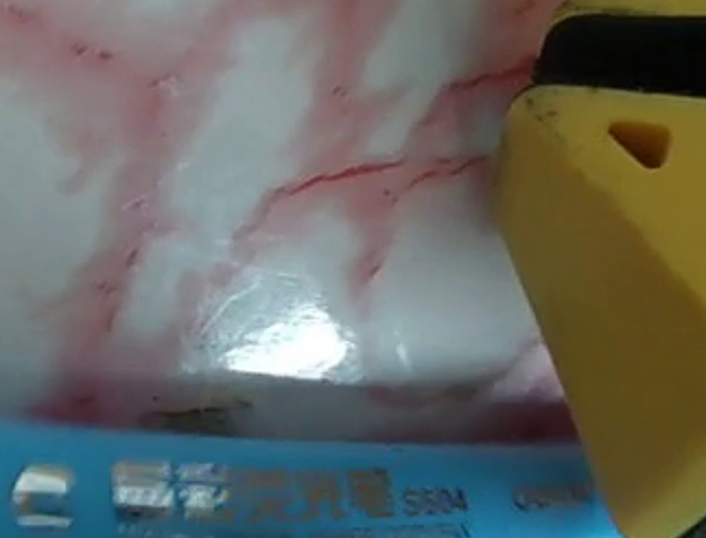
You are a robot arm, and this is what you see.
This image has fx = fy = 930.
how much further is the spot at pixel (x=374, y=434) than the blue pen seen at (x=204, y=508) from the cam
Give it in centimetres. Number only.
Answer: 2.4
how much further is the spot at pixel (x=422, y=449) than the spot at pixel (x=665, y=418) from the cam
Give it in centimetres. Number only.
Answer: 2.5
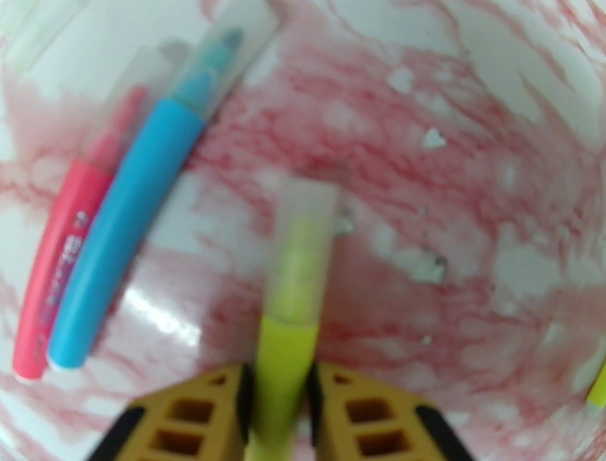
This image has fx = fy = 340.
how much further is the blue pen seen at (x=127, y=225) than the spot at pixel (x=211, y=447) from the cam
Give it in centimetres. Number only.
Answer: 2.7
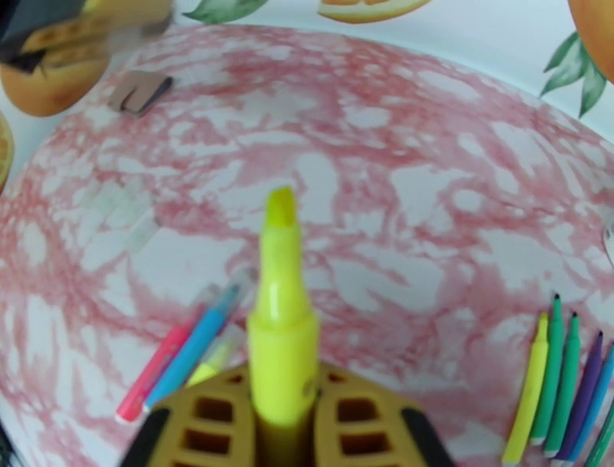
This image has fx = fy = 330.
how much further is the spot at pixel (x=159, y=245) than the spot at pixel (x=86, y=54) from the cam
Give it in centimetres. Number only.
Answer: 16.4
